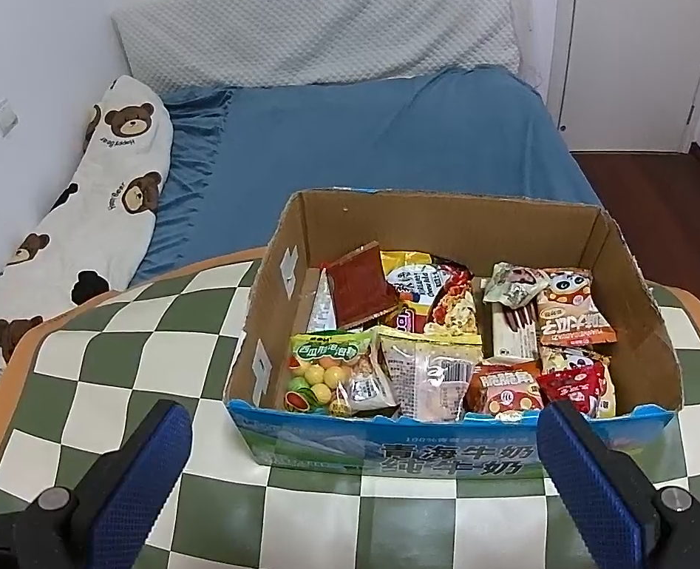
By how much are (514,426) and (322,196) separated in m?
0.285

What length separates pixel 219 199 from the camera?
1.156m

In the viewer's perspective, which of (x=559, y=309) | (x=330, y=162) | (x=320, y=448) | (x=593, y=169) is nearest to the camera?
(x=320, y=448)

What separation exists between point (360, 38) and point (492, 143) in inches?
24.99

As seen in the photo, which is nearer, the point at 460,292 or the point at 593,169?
the point at 460,292

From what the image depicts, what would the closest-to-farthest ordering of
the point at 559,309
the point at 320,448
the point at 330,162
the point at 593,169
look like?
the point at 320,448, the point at 559,309, the point at 330,162, the point at 593,169

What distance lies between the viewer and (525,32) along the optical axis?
4.619ft

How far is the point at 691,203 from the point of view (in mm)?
1574

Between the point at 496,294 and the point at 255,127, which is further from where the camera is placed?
the point at 255,127

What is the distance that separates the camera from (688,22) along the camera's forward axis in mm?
1297

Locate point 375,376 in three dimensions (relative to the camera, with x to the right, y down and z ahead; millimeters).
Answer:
(20, 74, 359)

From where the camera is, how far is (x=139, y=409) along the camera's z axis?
398 mm

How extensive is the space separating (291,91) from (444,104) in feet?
1.728

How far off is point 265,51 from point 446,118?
68.9 centimetres

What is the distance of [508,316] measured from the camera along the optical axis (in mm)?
418

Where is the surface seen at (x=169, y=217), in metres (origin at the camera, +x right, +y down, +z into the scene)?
(-0.478, -0.176, 1.136)

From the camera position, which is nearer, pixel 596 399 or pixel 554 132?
pixel 596 399

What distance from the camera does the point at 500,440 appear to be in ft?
0.928

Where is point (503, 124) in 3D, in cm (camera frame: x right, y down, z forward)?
(44.2, -46.0, 120.9)

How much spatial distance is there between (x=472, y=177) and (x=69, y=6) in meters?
1.359

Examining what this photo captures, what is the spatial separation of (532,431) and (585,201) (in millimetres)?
890

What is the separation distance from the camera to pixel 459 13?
4.387 ft

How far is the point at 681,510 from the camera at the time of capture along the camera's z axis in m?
0.062
